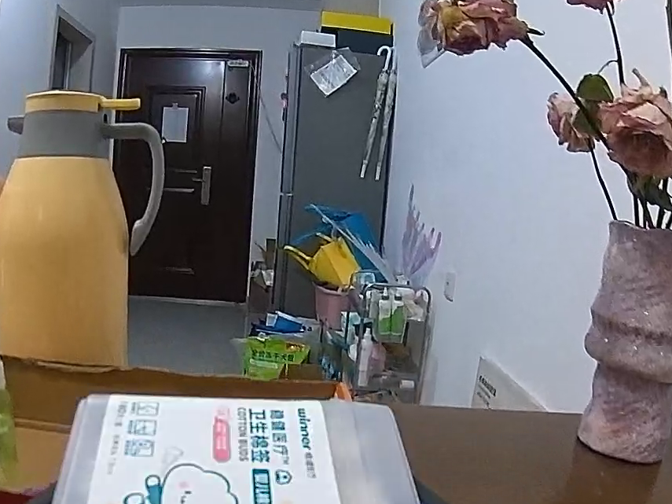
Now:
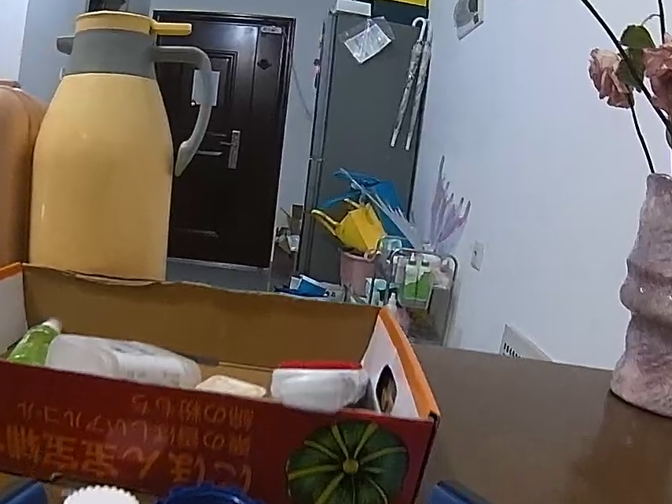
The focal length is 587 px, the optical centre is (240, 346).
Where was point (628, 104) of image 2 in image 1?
[588, 148]
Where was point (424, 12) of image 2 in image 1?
[388, 40]
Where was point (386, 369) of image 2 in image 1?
hidden
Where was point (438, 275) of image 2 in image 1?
[412, 307]
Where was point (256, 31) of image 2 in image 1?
[223, 65]
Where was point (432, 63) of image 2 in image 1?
[398, 91]
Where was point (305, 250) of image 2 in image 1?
[280, 284]
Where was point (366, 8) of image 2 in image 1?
[331, 39]
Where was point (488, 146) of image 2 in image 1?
[456, 176]
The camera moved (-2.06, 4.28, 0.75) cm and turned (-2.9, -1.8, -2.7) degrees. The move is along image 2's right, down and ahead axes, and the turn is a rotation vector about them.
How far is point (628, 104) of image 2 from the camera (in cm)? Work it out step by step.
In image 1: (588, 148)
Lens distortion: too large to triangulate
Depth ≈ 49.5 cm
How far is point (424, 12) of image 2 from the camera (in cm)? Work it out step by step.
In image 1: (388, 40)
Lens distortion: too large to triangulate
Depth ≈ 267.0 cm
